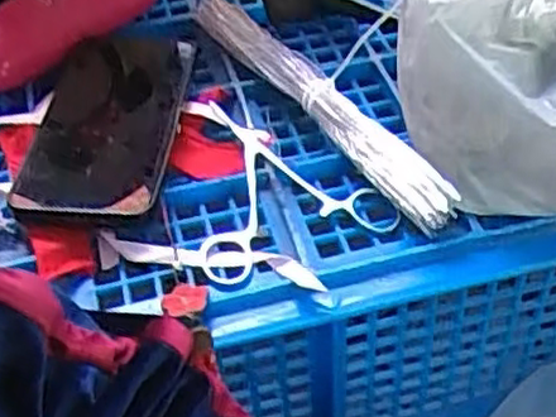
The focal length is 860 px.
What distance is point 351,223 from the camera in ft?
1.557

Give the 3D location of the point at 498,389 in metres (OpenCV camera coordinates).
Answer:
(0.142, 0.116, 0.537)

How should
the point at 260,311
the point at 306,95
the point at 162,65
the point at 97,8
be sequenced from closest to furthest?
the point at 260,311 < the point at 306,95 < the point at 97,8 < the point at 162,65

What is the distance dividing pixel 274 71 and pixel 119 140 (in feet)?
0.645

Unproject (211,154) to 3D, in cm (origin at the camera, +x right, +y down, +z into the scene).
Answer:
(-3.9, -3.1, 51.3)

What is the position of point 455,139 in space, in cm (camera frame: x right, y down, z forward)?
(9.2, -3.5, 44.8)

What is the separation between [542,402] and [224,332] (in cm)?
20.3

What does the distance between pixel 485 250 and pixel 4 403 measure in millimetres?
254

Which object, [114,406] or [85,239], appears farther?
[85,239]

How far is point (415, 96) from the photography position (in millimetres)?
459

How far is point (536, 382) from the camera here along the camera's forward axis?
1.640 ft

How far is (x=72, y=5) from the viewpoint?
574 millimetres

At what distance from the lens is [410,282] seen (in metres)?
0.438

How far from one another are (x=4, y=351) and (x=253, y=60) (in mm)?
304

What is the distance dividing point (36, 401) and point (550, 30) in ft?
0.975

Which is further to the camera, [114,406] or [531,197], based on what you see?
[531,197]

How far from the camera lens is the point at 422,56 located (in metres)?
0.447

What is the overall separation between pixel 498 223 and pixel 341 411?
14.9 cm

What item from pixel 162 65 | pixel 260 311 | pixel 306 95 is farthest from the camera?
pixel 162 65

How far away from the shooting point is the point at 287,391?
48.8cm

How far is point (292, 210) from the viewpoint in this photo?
480mm

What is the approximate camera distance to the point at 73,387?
0.334 meters

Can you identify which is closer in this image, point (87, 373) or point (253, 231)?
point (87, 373)
